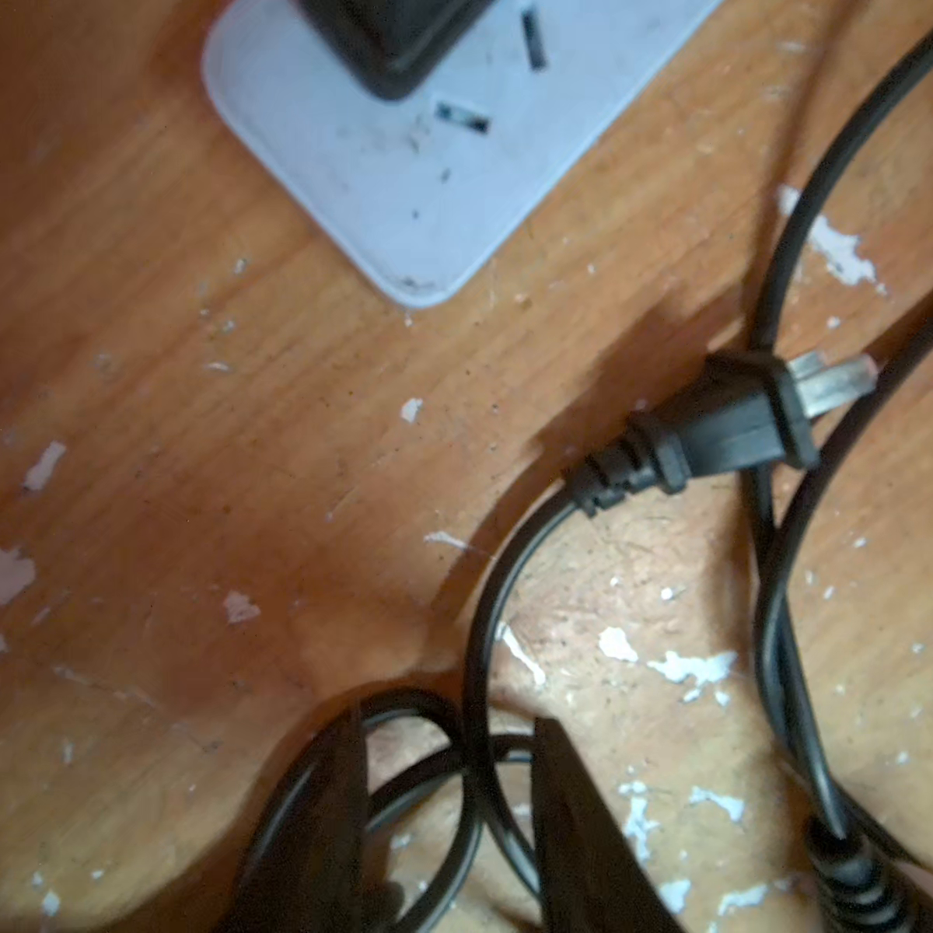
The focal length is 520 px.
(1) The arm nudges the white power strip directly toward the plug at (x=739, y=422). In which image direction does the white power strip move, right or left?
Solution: right
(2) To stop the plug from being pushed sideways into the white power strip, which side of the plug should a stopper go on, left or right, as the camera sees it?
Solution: left
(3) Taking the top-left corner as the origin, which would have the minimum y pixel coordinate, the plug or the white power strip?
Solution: the white power strip
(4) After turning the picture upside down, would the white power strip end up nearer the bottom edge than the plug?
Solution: yes
